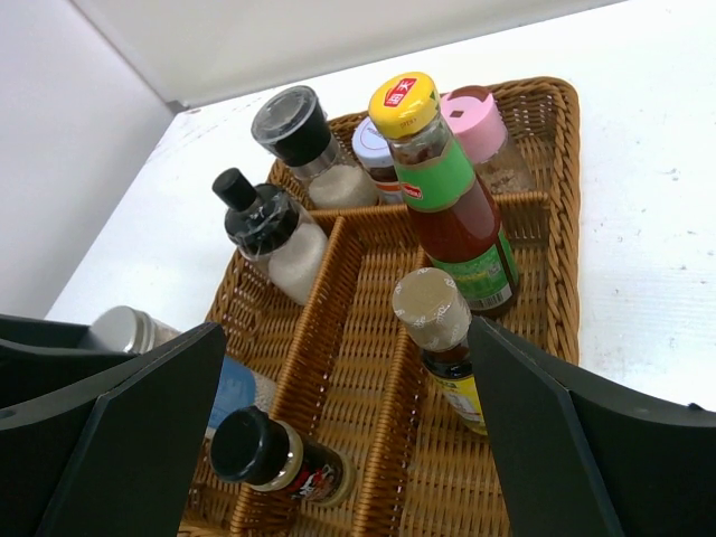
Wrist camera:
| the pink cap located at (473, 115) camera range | 29.2 cm |
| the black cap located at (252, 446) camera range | 23.9 cm |
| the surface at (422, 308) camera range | 18.1 cm |
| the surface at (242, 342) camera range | 40.7 cm |
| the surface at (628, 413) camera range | 6.7 cm |
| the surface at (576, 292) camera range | 25.8 cm |
